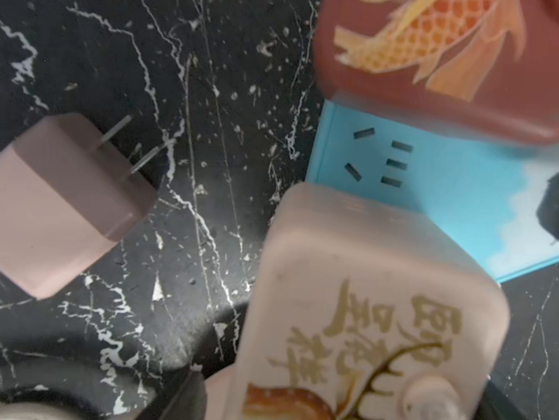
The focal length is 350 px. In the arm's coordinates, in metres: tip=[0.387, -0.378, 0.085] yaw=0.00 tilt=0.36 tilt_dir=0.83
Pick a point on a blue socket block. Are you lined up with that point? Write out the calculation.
Blue socket block: at (372, 155)
Going straight down, the gripper lands at: (332, 391)
Error right in the image ≈ 0.031 m
Error up in the image ≈ 0.054 m
Image right, in the arm's axes = (cos(yaw), sin(yaw)) = (cos(0.00), sin(0.00)) = (1.000, 0.000)
Image up, in the arm's axes = (-sin(yaw), cos(yaw)) = (0.000, 1.000)
Move = error right * image right + error up * image up = 0.031 * (1.000, 0.000) + 0.054 * (0.000, 1.000) = (0.031, 0.054) m
Goal = tip + move = (0.387, -0.378) + (0.031, 0.054) = (0.418, -0.324) m
Distance to move = sqrt(0.031^2 + 0.054^2) = 0.062 m
Lined up (within 0.02 m)? 0.062 >= 0.02, so no
